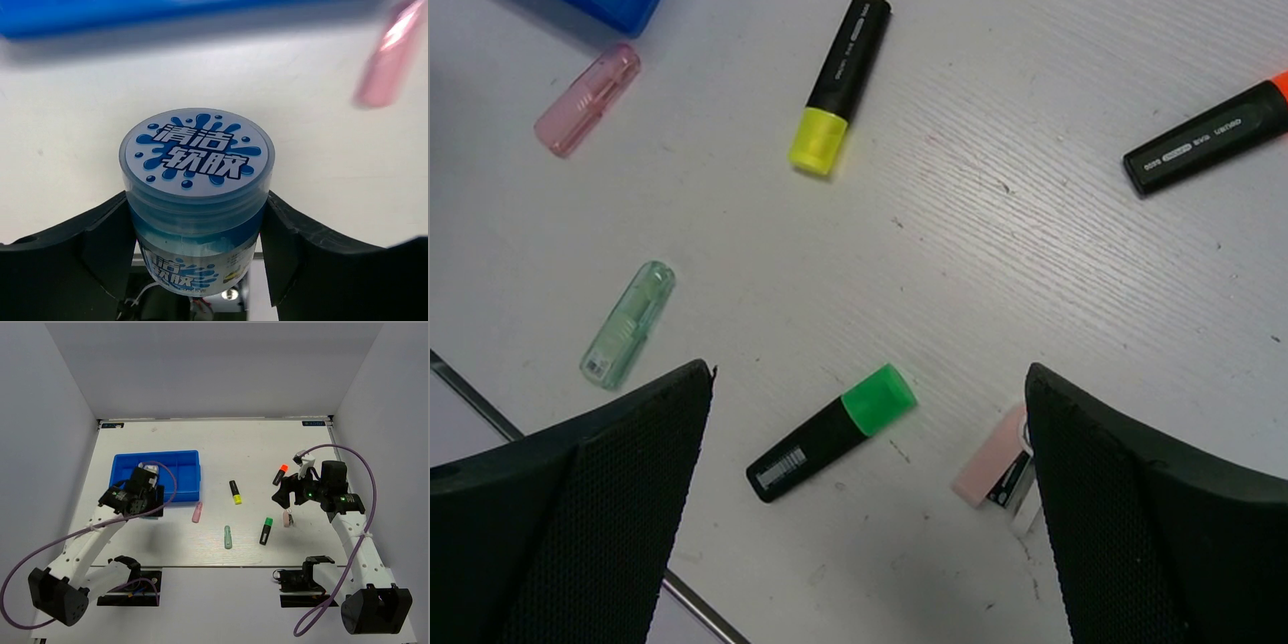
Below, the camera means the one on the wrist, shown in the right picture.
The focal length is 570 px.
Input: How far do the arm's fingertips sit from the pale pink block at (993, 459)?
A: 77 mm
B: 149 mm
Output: B
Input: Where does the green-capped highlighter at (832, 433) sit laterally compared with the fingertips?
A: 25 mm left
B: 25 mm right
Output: A
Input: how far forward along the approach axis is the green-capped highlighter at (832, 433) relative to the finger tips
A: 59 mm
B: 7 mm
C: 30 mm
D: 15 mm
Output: A
